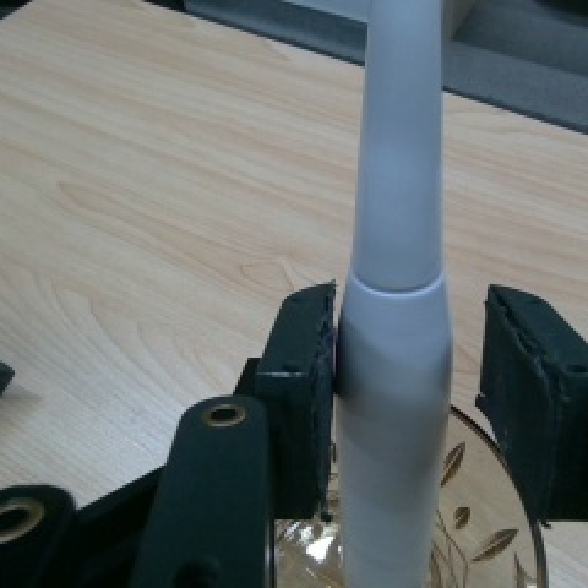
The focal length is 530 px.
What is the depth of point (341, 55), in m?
1.365
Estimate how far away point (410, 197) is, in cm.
8.1
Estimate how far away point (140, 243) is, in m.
0.279
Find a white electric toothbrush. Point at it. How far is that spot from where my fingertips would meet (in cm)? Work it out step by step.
Where the fingertips would meet: at (406, 324), depth: about 11.2 cm
White electric toothbrush: at (395, 322), depth: about 8.5 cm
Forward = object depth - fingertip depth = 8.5 - 11.2 = -2.7 cm
Right of the fingertips: about -0.4 cm
Down from the fingertips: about -0.2 cm
Straight-line distance = sqrt(forward^2 + right^2 + down^2) = sqrt((-2.7)^2 + (-0.4)^2 + (-0.2)^2) = 2.7 cm
